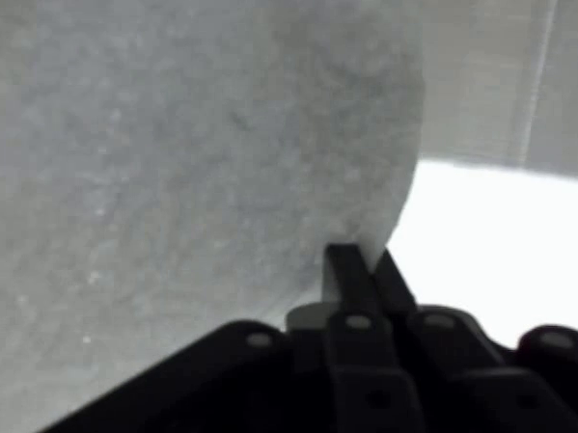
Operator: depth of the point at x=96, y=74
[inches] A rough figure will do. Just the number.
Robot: 6
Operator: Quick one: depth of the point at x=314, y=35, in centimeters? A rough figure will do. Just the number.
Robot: 15
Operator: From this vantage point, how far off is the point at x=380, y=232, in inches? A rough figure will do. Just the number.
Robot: 7
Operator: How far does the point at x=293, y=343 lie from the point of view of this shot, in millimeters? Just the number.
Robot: 128
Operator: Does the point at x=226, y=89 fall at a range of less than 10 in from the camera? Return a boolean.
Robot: true
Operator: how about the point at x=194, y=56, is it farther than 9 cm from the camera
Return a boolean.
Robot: true
